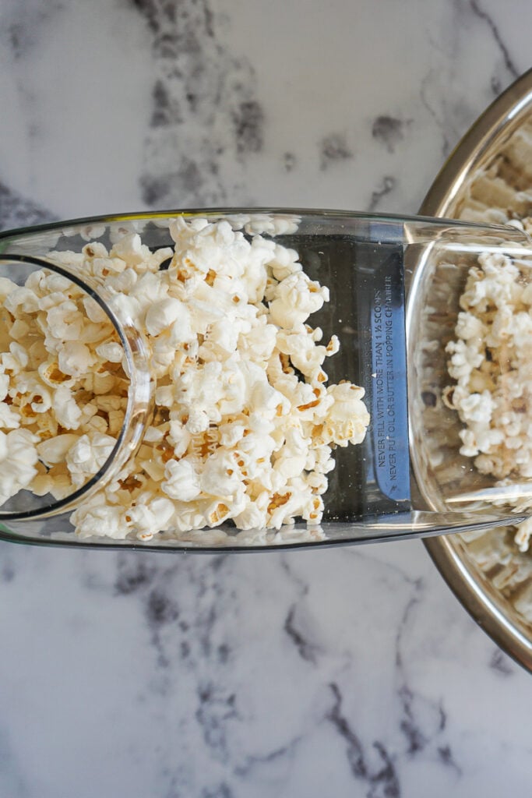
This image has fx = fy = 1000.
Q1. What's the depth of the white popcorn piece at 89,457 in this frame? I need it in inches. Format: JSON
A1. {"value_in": 17.6}

